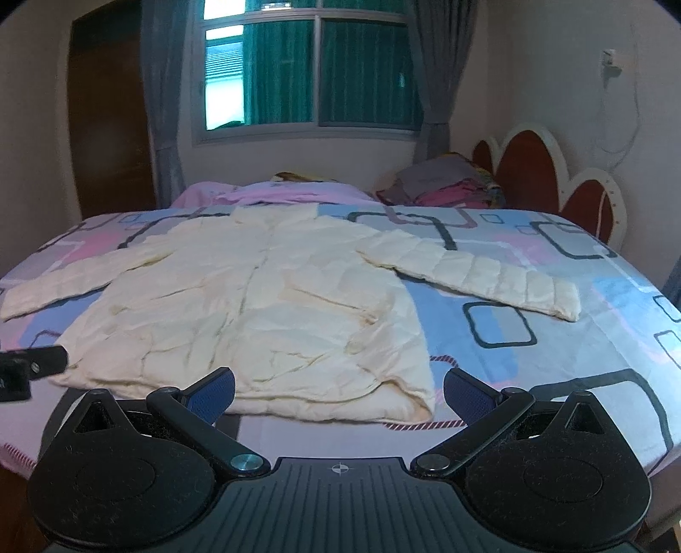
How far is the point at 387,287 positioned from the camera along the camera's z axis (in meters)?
0.482

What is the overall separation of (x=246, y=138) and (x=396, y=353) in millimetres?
2233

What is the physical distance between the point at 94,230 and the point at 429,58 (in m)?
2.213

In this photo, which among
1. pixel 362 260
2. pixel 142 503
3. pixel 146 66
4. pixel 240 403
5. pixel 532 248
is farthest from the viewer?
pixel 146 66

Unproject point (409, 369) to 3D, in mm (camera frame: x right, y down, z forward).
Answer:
(68, 73, 317)

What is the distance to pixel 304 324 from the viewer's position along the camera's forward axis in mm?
410

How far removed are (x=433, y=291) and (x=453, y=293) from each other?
3.5 centimetres

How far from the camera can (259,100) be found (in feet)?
6.394

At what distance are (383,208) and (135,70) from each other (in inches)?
90.43

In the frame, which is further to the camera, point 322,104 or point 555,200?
point 322,104

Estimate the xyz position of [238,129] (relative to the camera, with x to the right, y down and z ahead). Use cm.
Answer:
(-75.8, -123.2, 200.7)

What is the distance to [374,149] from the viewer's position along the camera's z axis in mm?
2140

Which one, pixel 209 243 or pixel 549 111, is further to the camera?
pixel 549 111

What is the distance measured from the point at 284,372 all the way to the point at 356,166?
2142mm

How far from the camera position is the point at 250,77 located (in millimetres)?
1850

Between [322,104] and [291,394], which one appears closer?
[291,394]

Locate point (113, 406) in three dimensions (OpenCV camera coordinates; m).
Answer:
(-0.063, 0.030, 0.068)

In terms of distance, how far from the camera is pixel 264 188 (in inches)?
45.04

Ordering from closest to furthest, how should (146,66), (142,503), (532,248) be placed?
(142,503), (532,248), (146,66)

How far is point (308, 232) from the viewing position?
692 mm

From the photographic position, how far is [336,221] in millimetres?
726

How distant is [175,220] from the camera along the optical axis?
81.3cm

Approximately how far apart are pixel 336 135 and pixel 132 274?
1958mm
